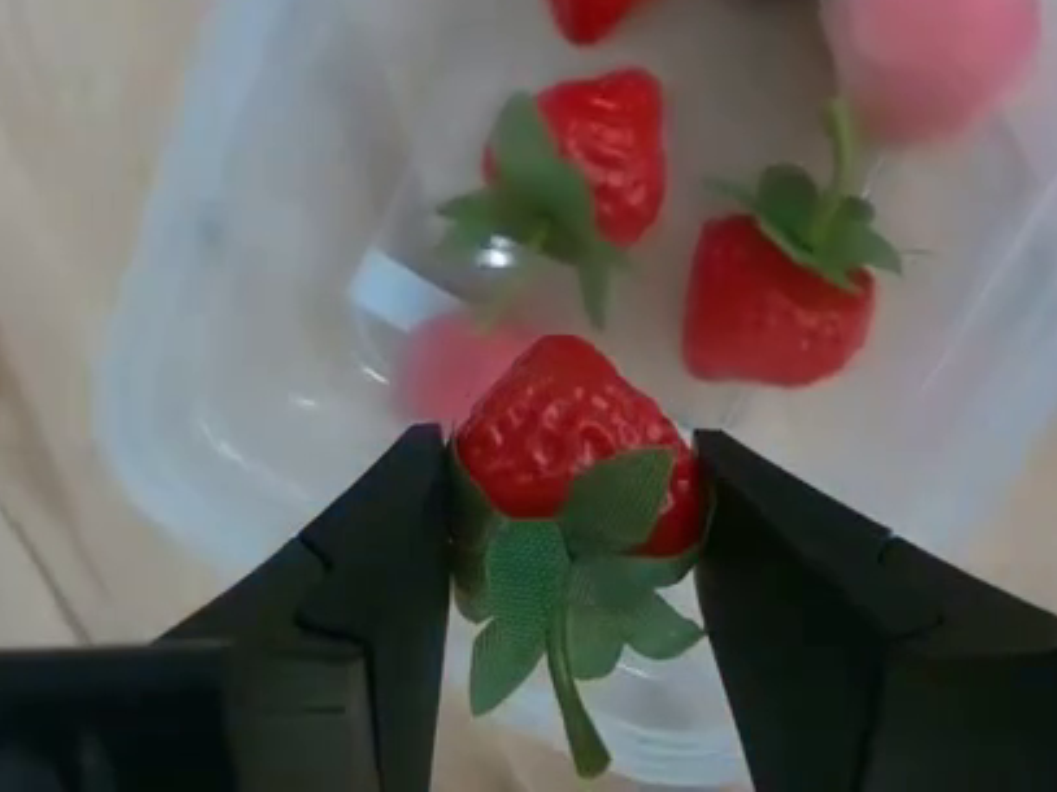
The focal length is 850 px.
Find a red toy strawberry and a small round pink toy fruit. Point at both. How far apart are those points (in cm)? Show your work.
Red toy strawberry: pixel (780, 297), depth: about 13.8 cm
Small round pink toy fruit: pixel (931, 1), depth: about 12.4 cm
Difference in the image plane: about 4.7 cm
Depth difference = 13.8 - 12.4 = 1.4 cm
Distance = sqrt(difference in the image plane^2 + depth difference^2) = sqrt(4.7^2 + 1.4^2) = 4.9 cm
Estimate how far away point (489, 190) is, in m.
0.136
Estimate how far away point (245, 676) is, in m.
0.037
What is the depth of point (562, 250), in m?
0.139
